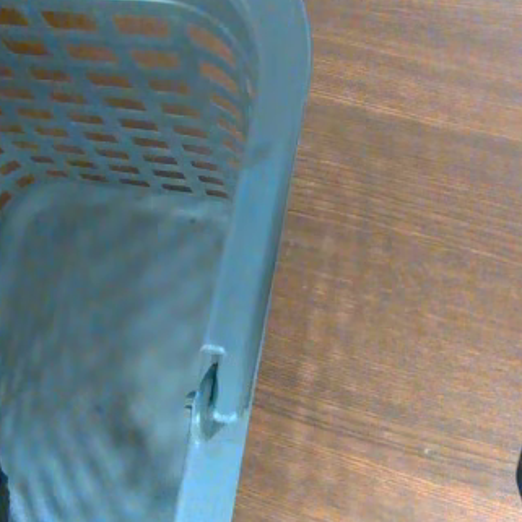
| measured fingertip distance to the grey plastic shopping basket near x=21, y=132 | 332 millimeters |
